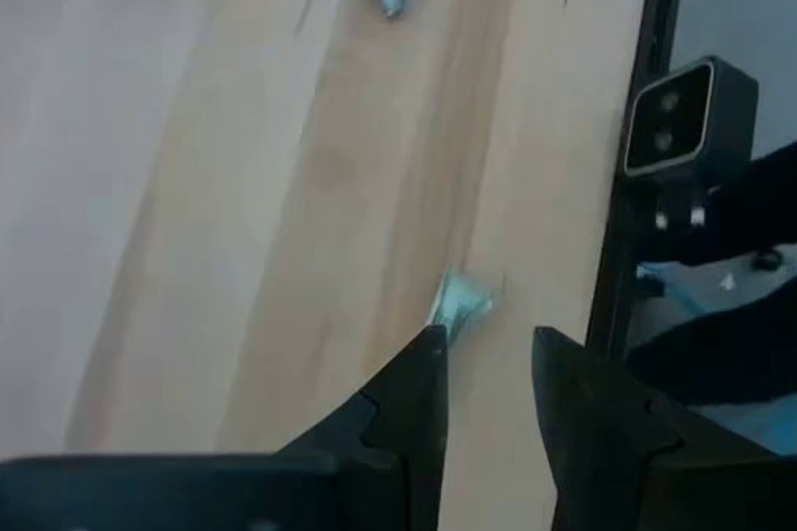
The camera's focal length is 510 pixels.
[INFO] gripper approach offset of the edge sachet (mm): 92
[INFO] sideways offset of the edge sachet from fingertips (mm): 4 left
